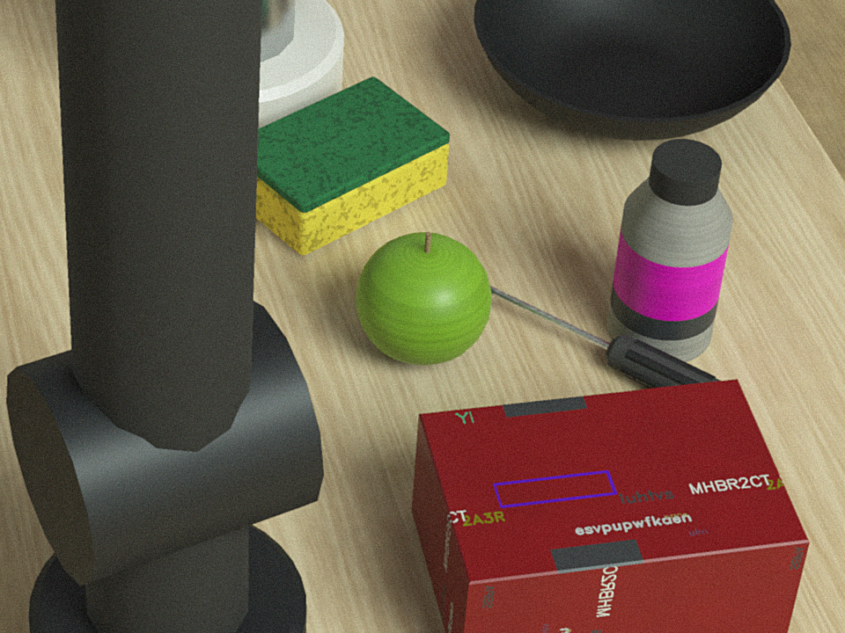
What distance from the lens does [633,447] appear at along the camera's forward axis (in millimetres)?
927

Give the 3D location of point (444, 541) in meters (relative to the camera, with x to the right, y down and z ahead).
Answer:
(0.009, 0.087, 0.908)

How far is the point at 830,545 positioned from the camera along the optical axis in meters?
0.973

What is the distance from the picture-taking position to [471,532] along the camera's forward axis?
0.889m

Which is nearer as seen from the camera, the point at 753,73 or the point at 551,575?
the point at 551,575

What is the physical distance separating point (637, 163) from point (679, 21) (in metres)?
0.111

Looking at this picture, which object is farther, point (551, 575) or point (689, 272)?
point (689, 272)

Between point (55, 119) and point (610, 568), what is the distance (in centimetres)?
42.1

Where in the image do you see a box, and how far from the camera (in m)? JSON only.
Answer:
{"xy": [607, 515], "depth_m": 0.899}

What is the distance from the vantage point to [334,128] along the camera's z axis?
111.1cm

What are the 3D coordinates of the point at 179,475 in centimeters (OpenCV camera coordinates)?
(-8.2, 5.4, 79.1)

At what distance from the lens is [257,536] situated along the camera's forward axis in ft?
2.995

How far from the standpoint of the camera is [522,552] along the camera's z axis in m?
0.883

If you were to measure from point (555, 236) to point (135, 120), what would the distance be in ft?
1.470

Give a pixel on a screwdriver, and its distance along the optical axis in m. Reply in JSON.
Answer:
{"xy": [628, 353], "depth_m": 1.031}

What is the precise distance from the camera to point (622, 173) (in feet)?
3.773

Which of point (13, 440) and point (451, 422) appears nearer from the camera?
point (13, 440)

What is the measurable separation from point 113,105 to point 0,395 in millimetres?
351

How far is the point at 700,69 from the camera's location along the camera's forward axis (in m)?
1.211
